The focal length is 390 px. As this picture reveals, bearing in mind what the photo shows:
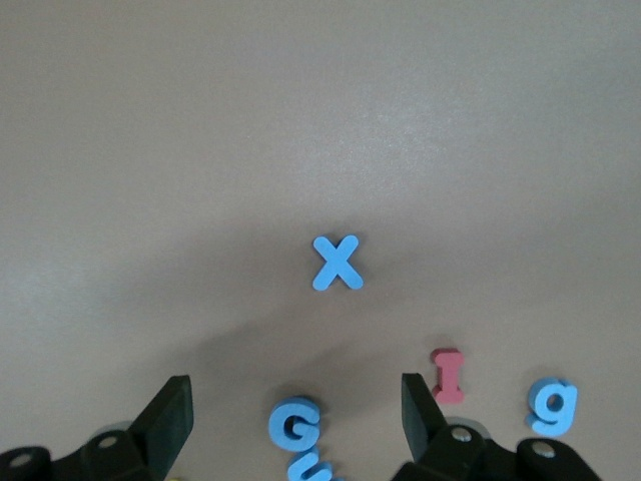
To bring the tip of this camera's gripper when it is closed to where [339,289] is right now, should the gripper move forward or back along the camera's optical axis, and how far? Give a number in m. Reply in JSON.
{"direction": "forward", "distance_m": 0.067}

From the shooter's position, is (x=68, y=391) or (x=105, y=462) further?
(x=68, y=391)

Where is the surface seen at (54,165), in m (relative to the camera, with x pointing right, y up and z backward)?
(-0.159, 0.045, -0.228)

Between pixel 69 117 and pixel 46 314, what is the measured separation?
12.1 cm

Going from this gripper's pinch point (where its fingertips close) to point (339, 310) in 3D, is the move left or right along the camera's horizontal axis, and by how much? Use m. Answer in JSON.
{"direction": "right", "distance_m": 0.021}

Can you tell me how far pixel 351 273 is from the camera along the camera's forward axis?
223 mm

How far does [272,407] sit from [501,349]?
0.143 m

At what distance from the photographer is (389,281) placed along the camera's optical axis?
0.229 m

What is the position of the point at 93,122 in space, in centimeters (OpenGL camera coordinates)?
(-13.4, 7.0, -22.5)

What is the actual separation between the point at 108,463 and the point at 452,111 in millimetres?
217

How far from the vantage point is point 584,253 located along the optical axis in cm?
22.3

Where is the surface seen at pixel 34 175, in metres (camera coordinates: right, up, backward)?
(-0.172, 0.040, -0.229)

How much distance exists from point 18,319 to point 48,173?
0.093m

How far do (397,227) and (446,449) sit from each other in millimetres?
140

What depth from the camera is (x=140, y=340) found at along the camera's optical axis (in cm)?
23.8

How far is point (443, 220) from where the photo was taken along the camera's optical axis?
224 millimetres

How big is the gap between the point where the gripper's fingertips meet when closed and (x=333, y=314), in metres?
0.072

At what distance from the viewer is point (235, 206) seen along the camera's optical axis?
227 mm

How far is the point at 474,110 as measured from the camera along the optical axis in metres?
0.217

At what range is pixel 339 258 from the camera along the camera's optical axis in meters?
0.222

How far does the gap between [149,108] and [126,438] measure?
0.181 meters

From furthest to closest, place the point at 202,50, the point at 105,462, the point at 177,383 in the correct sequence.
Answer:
1. the point at 202,50
2. the point at 177,383
3. the point at 105,462

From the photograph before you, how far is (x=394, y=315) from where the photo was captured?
231mm

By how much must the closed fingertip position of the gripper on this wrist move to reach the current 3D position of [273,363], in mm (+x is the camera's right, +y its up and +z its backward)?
(-19, -14, -73)

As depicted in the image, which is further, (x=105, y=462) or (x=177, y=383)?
(x=177, y=383)

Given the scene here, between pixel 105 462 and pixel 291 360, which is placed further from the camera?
pixel 291 360

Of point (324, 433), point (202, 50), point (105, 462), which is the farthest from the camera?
point (324, 433)
